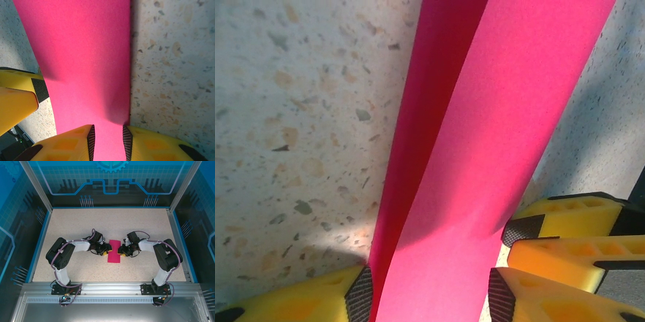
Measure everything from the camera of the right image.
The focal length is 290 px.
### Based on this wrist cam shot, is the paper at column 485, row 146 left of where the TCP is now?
no

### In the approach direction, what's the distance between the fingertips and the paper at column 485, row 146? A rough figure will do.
Roughly 3 centimetres ahead of the tips.

